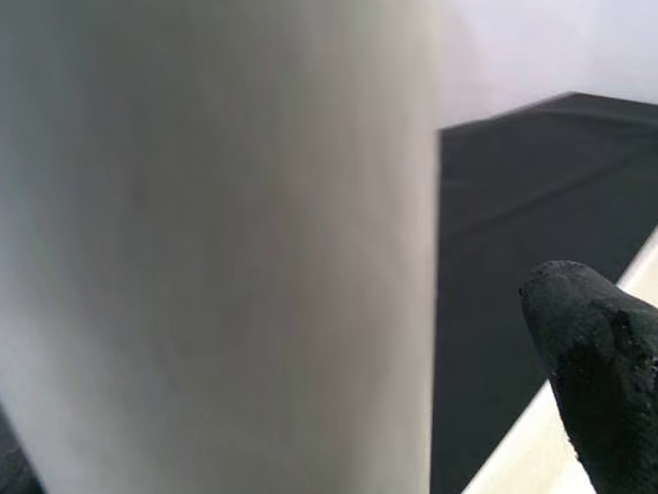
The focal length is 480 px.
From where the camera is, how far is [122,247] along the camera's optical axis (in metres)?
0.040

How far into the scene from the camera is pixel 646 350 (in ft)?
0.206

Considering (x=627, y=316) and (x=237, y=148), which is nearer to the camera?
(x=237, y=148)

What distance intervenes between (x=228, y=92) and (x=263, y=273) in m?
0.016

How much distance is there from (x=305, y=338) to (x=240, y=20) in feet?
0.096

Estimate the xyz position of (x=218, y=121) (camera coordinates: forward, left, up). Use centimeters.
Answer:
(3.9, 0.9, 1.0)

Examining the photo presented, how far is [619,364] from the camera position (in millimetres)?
66

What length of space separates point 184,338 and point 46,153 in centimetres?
1.9

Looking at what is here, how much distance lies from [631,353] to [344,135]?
51mm

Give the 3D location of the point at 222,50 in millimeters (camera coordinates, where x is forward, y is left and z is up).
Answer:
(38, 9, 16)

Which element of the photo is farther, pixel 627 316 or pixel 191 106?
pixel 627 316

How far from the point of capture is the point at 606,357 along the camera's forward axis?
0.068 meters

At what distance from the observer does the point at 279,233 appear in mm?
43

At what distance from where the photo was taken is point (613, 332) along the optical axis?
6.8 centimetres

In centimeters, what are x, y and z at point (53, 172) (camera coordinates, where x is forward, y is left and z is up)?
(3.9, 2.2, 0.6)

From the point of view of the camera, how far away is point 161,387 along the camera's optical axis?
4.4 centimetres

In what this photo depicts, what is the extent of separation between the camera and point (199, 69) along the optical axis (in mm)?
38

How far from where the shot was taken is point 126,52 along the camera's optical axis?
37mm

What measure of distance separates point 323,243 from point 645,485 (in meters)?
0.052

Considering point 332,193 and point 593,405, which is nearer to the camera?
point 332,193

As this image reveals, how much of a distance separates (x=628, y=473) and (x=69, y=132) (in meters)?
0.075
